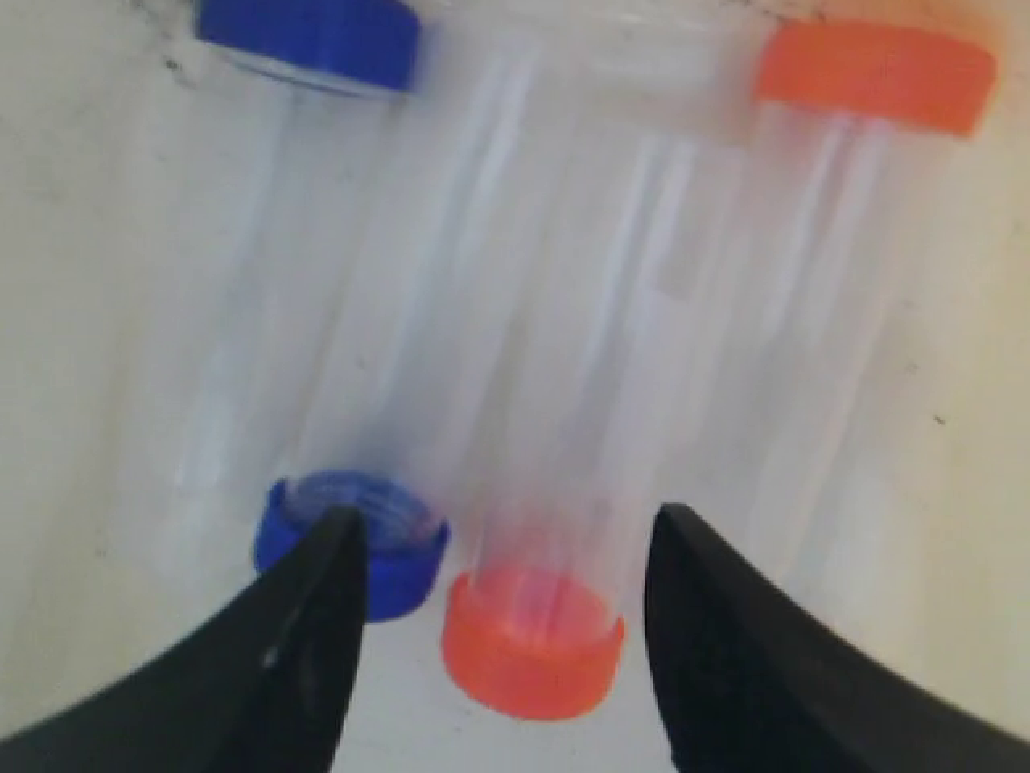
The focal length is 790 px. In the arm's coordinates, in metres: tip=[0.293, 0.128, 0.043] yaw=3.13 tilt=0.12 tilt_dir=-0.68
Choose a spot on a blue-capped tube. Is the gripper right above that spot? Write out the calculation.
Blue-capped tube: pixel (383, 556)
Going straight down, the gripper lands at: (528, 443)
Error right in the image ~ -0.025 m
Error up in the image ~ -0.011 m
Image right, in the arm's axes = (cos(yaw), sin(yaw)) = (cos(3.13), sin(3.13)) = (-1.000, 0.012)
Image up, in the arm's axes = (-sin(yaw), cos(yaw)) = (-0.012, -1.000)
Move = error right * image right + error up * image up = -0.025 * (-1.000, 0.012) + (-0.011) * (-0.012, -1.000) = (0.025, 0.011) m
Goal = tip + move = (0.293, 0.128) + (0.025, 0.011) = (0.318, 0.139) m
Distance to move = sqrt(0.025**2 + 0.011**2) = 0.027 m
Lined up (within 0.02 m)? 0.027 >= 0.02, so no
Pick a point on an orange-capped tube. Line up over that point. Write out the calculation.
Orange-capped tube: pixel (530, 643)
Going straight down, the gripper lands at: (528, 443)
Error right in the image ~ 0.002 m
Error up in the image ~ -0.028 m
Image right, in the arm's axes = (cos(yaw), sin(yaw)) = (cos(3.13), sin(3.13)) = (-1.000, 0.012)
Image up, in the arm's axes = (-sin(yaw), cos(yaw)) = (-0.012, -1.000)
Move = error right * image right + error up * image up = 0.002 * (-1.000, 0.012) + (-0.028) * (-0.012, -1.000) = (-0.002, 0.028) m
Goal = tip + move = (0.293, 0.128) + (-0.002, 0.028) = (0.291, 0.156) m
Distance to move = sqrt((-0.002)**2 + 0.028**2) = 0.028 m
Lined up before the move (within 0.02 m)? 0.028 >= 0.02, so no
